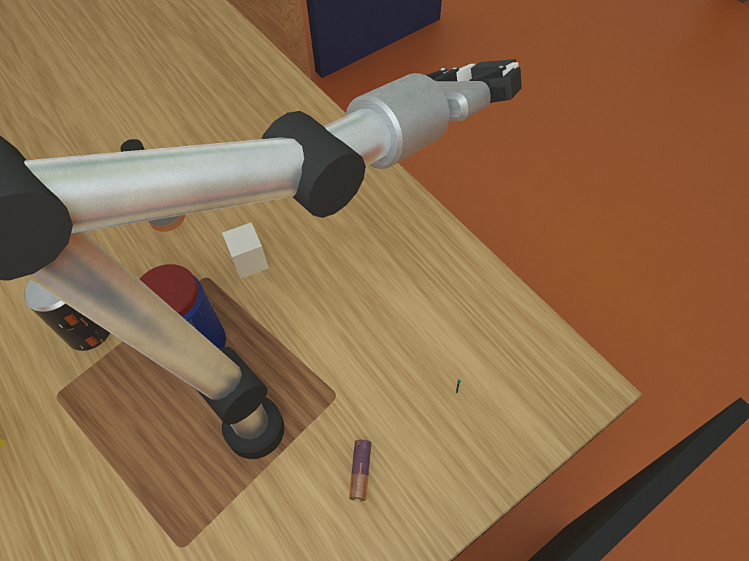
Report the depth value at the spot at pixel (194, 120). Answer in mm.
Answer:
1085 mm
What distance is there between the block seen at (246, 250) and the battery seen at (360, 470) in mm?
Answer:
347 mm
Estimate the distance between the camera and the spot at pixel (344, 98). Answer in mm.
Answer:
2066 mm
